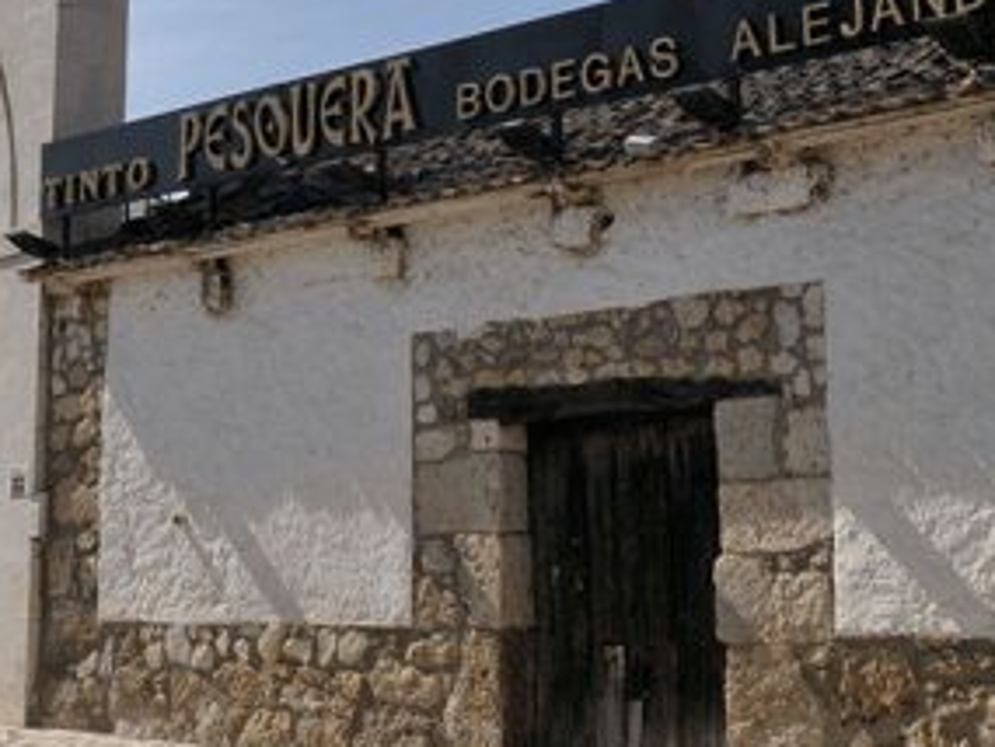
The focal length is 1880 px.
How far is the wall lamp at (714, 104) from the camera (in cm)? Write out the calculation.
Edge pixels: (675, 104), (744, 104)
Real span ~ 31.5 cm
Span in the image = 744 - 675 = 69 px
Depth = focal length * real span / span in the image = 1880 * 31.5 / 69 = 858.3 cm
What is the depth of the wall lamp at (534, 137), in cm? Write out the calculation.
Edge pixels: (492, 135), (565, 135)
Real span ~ 36.9 cm
Span in the image = 565 - 492 = 73 px
Depth = focal length * real span / span in the image = 1880 * 36.9 / 73 = 950.3 cm
